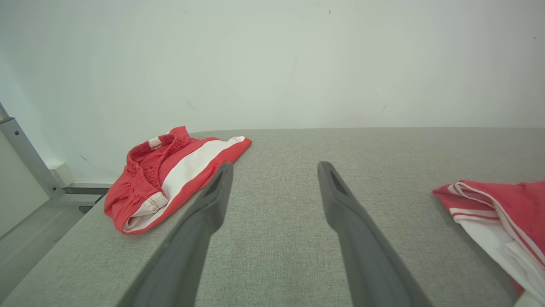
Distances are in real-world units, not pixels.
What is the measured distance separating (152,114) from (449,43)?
865 millimetres

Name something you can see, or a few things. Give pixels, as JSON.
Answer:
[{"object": "metal frame post", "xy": [26, 157]}]

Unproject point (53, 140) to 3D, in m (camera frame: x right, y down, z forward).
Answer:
(-0.798, -0.073, 0.691)

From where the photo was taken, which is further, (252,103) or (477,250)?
(252,103)

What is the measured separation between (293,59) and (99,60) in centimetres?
55.8

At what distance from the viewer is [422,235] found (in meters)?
0.211

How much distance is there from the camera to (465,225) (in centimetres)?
20.4

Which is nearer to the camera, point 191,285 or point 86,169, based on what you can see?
point 191,285

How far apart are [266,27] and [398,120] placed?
0.463 metres

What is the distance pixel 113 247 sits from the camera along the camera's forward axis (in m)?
0.225

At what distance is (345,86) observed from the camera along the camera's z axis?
57.4 cm

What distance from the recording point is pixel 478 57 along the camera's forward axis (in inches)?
20.52

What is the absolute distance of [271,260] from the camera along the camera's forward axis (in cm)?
20.1

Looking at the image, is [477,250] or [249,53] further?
[249,53]

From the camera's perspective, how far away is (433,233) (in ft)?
0.696

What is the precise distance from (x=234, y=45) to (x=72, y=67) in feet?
1.642

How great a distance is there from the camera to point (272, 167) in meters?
0.322

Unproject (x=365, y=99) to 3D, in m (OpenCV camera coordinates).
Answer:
(0.264, -0.178, 0.590)
